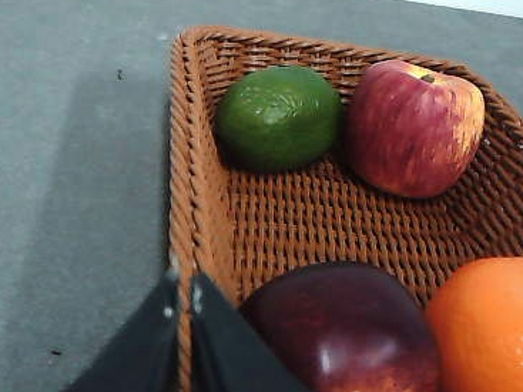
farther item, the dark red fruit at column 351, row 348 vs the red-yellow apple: the red-yellow apple
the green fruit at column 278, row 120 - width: 71 mm
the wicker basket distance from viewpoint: 256 mm
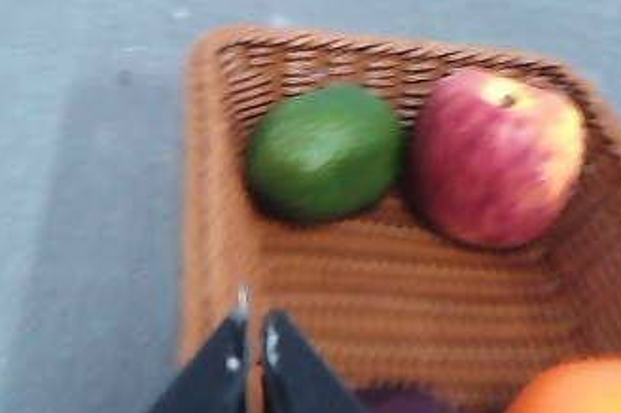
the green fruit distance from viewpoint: 352 mm
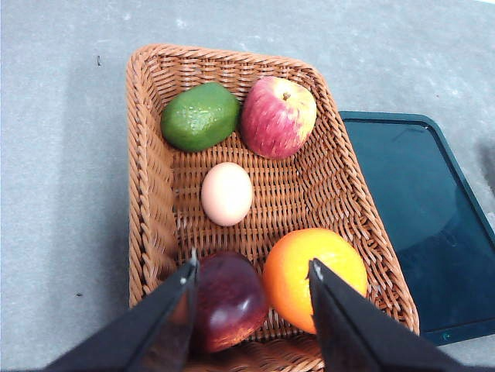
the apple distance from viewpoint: 309 mm
